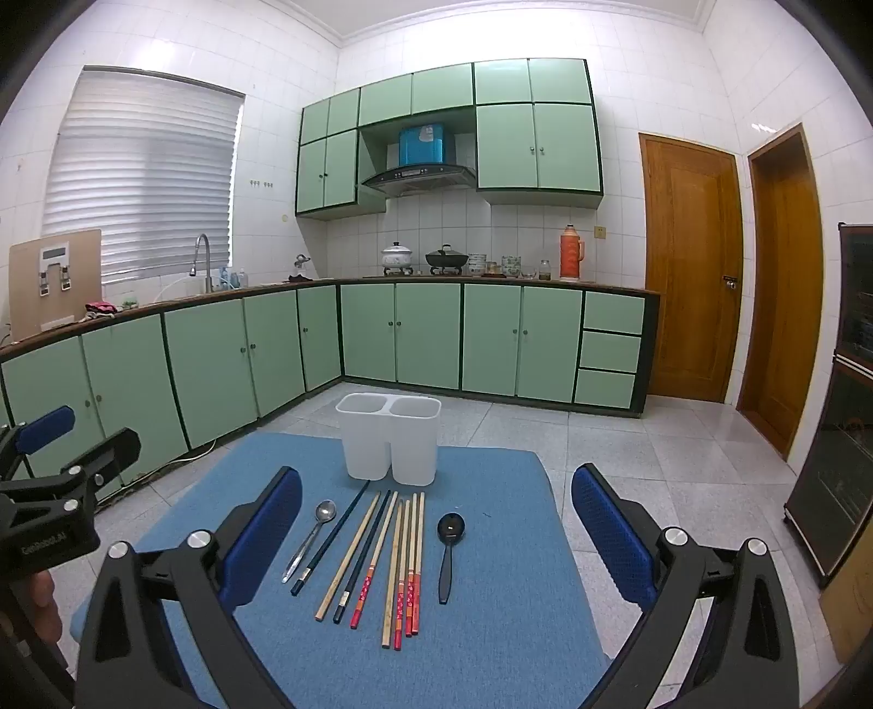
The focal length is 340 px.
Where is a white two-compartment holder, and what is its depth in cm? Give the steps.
Position in the image: (388, 438)
Edge pixels: (340, 435), (436, 442)
Apparent size = sqrt((436 - 340)**2 + (442 - 435)**2) = 96 px
Physical size ~ 14.5 cm
Distance from the camera = focal length * physical size / apparent size = 340 * 14.5 / 96 = 51.4 cm
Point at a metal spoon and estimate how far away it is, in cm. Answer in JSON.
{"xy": [311, 539], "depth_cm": 37.0}
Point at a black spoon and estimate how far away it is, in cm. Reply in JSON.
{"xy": [448, 551], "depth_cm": 36.1}
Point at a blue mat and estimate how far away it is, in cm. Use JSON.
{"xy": [502, 572], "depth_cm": 33.0}
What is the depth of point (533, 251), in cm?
232.3
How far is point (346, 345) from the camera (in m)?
2.478
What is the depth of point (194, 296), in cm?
129.2
